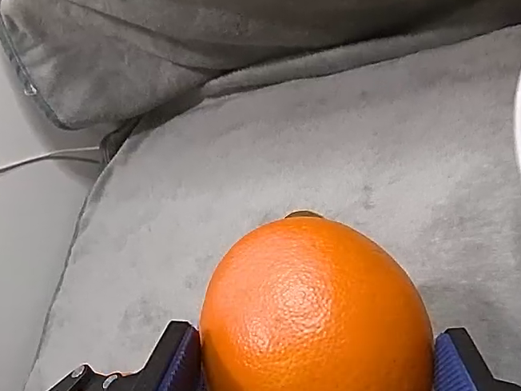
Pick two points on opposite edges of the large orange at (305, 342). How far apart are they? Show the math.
Physical size: about 5.9 cm
Endpoints: (200, 323), (431, 366)
Size in pixels = sqrt((431 - 200)^2 + (366 - 323)^2) = 235 px
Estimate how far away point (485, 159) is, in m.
0.197
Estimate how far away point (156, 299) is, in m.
0.313
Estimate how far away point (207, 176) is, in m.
0.337
